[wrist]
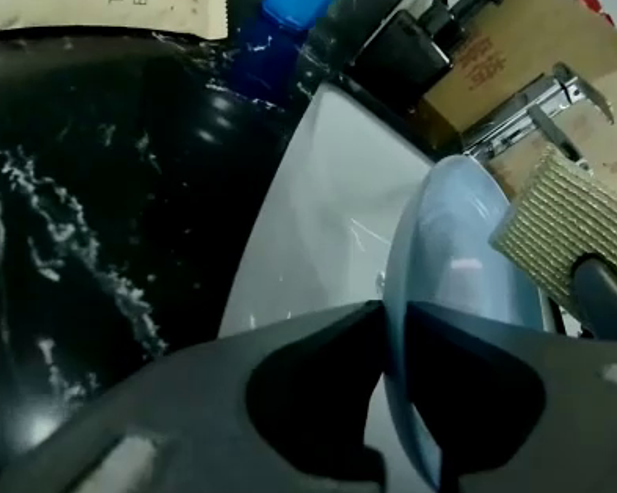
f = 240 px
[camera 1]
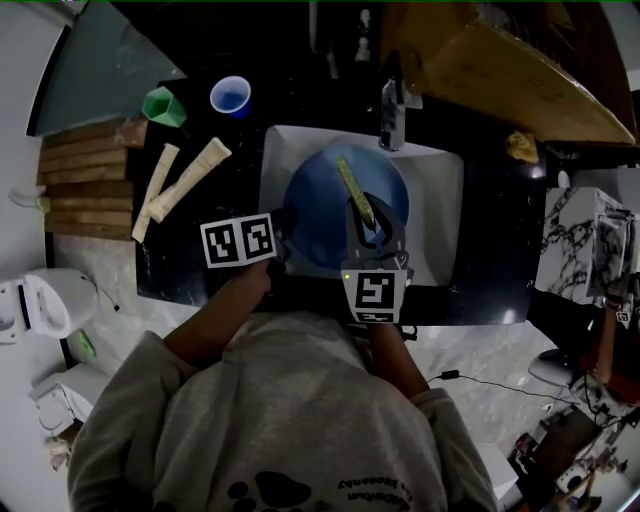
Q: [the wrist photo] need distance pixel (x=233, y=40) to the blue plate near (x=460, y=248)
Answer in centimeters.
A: 19.8
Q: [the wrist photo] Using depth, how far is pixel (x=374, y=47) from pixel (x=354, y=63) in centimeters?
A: 2.5
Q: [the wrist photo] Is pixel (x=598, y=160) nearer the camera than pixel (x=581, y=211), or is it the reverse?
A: pixel (x=581, y=211)
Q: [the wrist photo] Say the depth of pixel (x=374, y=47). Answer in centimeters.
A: 14.7
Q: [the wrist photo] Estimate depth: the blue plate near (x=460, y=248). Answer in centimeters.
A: 14.2
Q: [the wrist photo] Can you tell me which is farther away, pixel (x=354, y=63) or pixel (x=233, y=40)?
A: pixel (x=354, y=63)
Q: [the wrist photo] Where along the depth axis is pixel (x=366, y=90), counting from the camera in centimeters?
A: 16.4
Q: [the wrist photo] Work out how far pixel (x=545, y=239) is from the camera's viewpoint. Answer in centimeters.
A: 10.4
